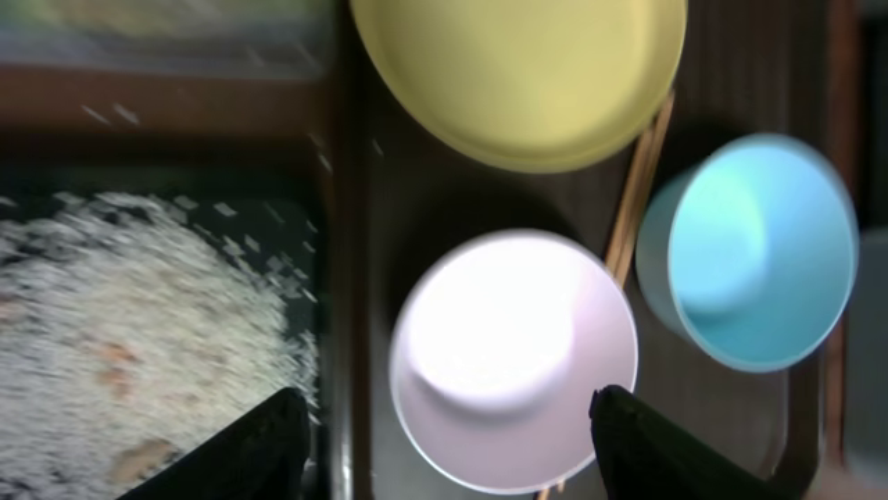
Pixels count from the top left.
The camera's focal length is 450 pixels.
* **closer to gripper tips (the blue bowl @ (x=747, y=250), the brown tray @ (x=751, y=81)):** the blue bowl
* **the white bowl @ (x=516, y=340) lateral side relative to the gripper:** right
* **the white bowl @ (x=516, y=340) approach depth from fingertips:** 0.135 meters
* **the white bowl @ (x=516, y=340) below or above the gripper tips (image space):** above
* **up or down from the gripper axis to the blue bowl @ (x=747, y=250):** down
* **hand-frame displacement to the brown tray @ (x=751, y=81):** right 0.196 meters, up 0.044 meters, forward 0.236 meters
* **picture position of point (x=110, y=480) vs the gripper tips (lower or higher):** lower
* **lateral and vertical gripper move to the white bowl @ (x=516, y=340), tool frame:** right 0.039 meters, down 0.085 meters
